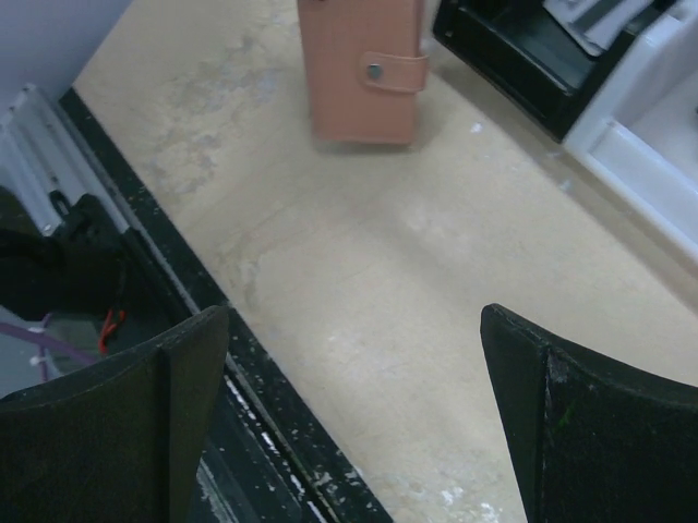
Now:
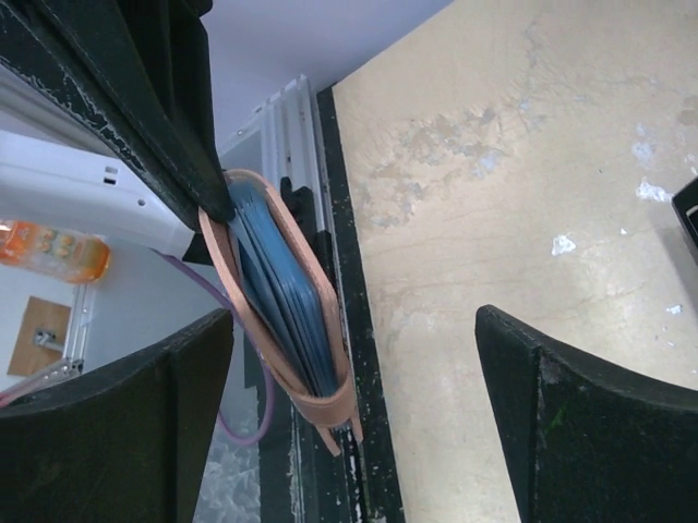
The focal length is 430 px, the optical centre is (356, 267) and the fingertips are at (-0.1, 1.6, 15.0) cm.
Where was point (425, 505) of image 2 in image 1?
[358, 428]
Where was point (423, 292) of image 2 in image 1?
[260, 231]
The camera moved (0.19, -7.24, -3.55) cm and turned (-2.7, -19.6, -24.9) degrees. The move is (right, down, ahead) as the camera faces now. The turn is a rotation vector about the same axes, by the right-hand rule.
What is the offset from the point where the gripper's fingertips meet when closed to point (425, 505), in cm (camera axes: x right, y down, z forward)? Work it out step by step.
In image 1: (358, 428)
Lens distortion: small
Without the rotation = (358, 428) rotated by (2.7, 19.6, 24.9) degrees = (438, 428)
Shift in y = 428 - 505 = -77 px
Pixels from centre = 428 - 267 = 161 px
Depth = (focal length × move down - pixels from centre × move ahead) / shift = (430 × (-7.24) - 161 × (-3.55)) / (-77) = (-3113.2 - (-571.55)) / (-77) = -2541.65 / (-77) = 33.0 cm
Right of the camera ≈ 5.4 cm
Down from the camera ≈ 18.5 cm
Offset = (right, down, depth) - fingertips = (5.4, 18.5, 33.0) - (-0.1, 1.6, 15.0) = (5.5, 16.9, 18.0) cm
Between the fingers? no
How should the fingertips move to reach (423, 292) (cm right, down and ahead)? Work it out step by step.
In image 1: (260, 231)
Lens distortion: small
Without the rotation = (260, 231) rotated by (2.7, 19.6, 24.9) degrees = (433, 206)
Shift in y = 206 - 292 = -86 px
Pixels from centre = 206 - 267 = -61 px
Depth = (focal length × move down - pixels from centre × move ahead) / shift = (430 × (-7.24) - (-61) × (-3.55)) / (-86) = (-3113.2 - 216.55) / (-86) = -3329.75 / (-86) = 38.7 cm
Right of the camera = (x - centre x) × depth / focal length = (423 - 356) × 38.7 / 430 = 6.0 cm
Down from the camera = (y - centre y) × depth / focal length = (292 - 267) × 38.7 / 430 = 2.3 cm
Offset = (right, down, depth) - fingertips = (6.0, 2.3, 38.7) - (-0.1, 1.6, 15.0) = (6.1, 0.7, 23.7) cm
Between the fingers? no
